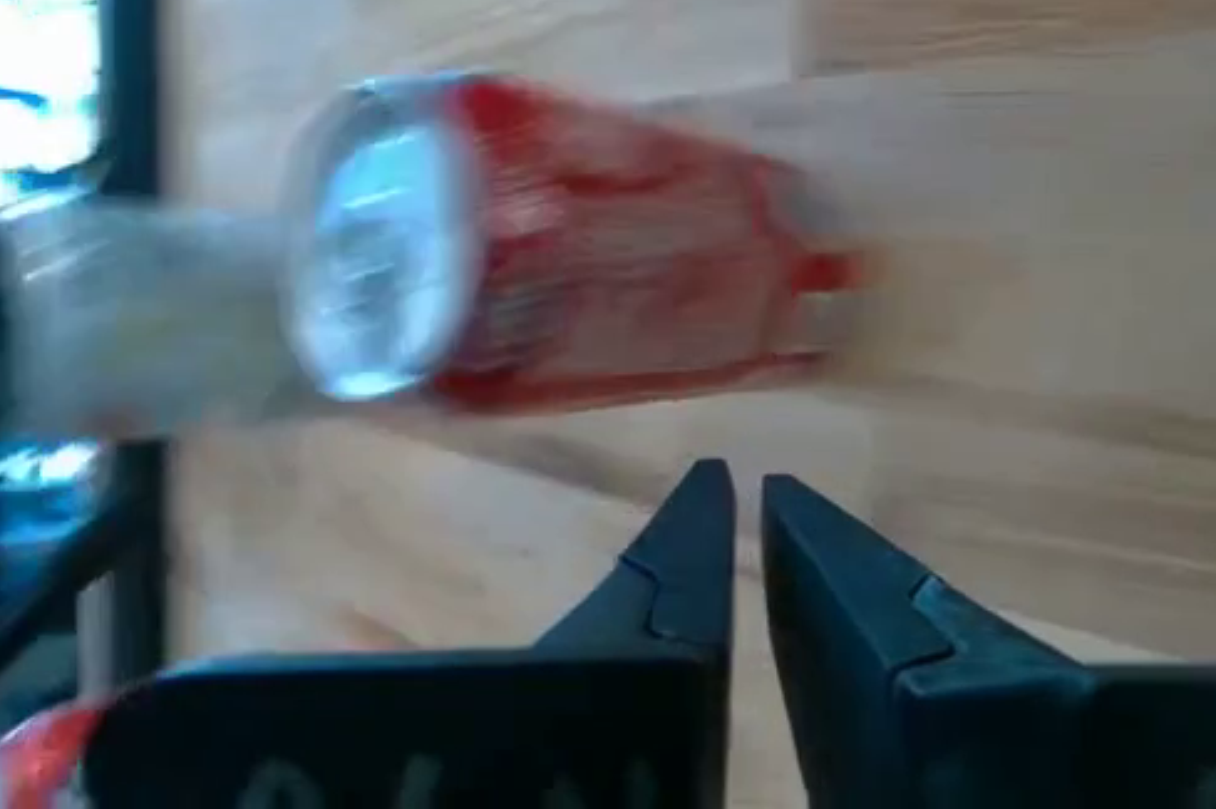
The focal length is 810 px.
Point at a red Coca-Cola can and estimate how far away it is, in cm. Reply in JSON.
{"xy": [564, 259], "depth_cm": 14.5}
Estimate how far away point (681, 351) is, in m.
0.17
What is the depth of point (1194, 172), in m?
0.17
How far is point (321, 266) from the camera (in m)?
0.15
